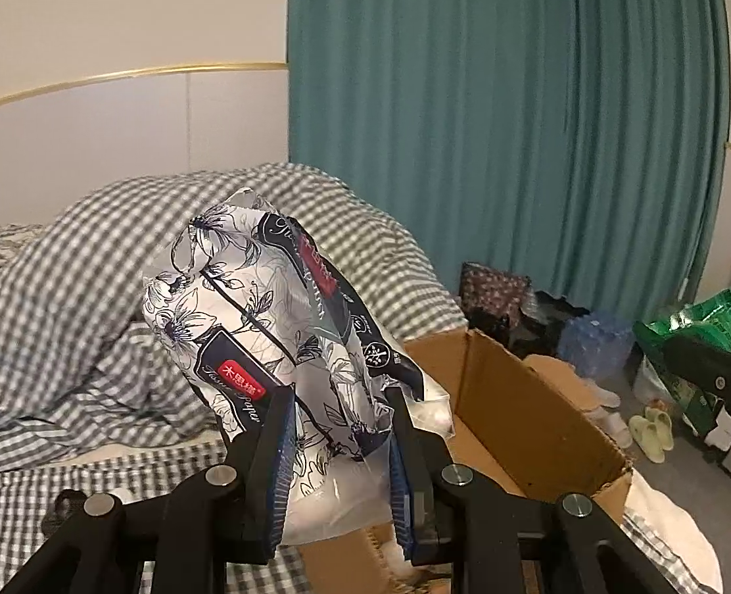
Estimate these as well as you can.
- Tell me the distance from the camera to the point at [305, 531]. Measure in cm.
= 12
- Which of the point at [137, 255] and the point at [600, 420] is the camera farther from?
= point at [600, 420]
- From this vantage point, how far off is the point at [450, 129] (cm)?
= 164
